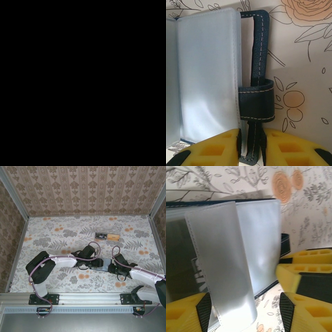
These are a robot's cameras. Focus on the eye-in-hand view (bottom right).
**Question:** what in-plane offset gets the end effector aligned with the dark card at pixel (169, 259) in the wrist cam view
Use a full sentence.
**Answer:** In the plane perpendicular to the gripper's axis, the tool must move to align with the dark card at pixel (169, 259) by 5.0cm to the left and 2.7cm up.

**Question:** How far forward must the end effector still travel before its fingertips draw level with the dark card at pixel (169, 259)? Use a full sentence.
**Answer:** The approach depth from the fingertips to the dark card at pixel (169, 259) is about 0.7cm.

